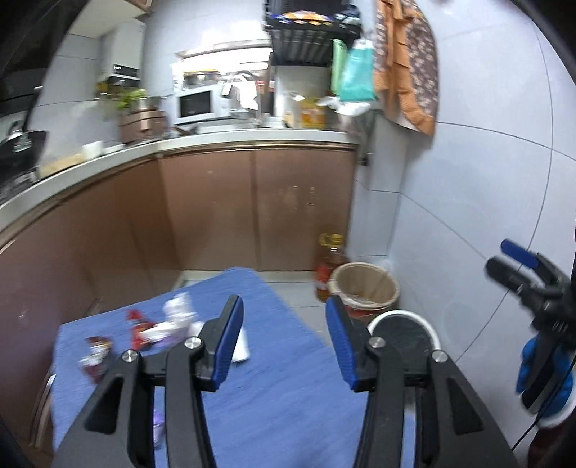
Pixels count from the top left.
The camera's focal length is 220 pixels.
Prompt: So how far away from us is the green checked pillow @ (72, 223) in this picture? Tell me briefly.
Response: I don't see a green checked pillow.

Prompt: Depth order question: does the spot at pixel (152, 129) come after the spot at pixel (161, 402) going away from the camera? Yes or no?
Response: Yes

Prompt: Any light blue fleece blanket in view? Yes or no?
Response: No

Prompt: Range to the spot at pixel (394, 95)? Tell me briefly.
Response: Seen from the camera, the spot at pixel (394, 95) lies at a depth of 21.1 in.

